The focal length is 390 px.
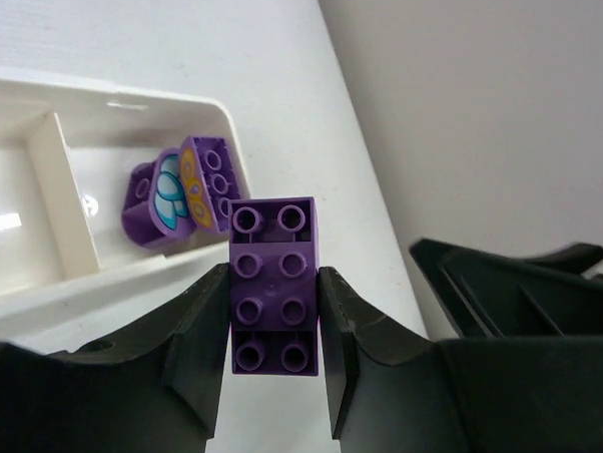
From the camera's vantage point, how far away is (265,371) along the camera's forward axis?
0.442 feet

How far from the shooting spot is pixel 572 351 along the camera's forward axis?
0.034 meters

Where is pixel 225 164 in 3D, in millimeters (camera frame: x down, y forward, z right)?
(-41, 263, -51)

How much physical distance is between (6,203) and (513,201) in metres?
0.577

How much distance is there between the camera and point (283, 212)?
0.140m

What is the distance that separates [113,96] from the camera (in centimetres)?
20.1

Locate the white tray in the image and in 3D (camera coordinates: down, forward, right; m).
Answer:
(94, 95), at (-0.065, 0.192, -0.103)

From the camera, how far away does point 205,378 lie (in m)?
0.097

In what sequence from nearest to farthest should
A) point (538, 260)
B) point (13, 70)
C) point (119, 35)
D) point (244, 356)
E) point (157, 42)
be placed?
point (244, 356) < point (13, 70) < point (538, 260) < point (119, 35) < point (157, 42)

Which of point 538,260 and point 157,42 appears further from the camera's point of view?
point 157,42

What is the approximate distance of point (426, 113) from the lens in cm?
58.7

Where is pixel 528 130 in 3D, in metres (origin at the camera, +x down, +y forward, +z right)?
(-0.128, 0.526, 0.304)

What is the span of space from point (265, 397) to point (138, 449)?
0.275 m

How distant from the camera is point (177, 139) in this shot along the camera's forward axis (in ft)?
0.932

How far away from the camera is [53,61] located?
0.239 meters

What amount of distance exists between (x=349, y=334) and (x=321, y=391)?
326 mm

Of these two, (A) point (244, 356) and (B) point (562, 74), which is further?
(B) point (562, 74)

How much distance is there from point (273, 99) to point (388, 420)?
41.0 cm
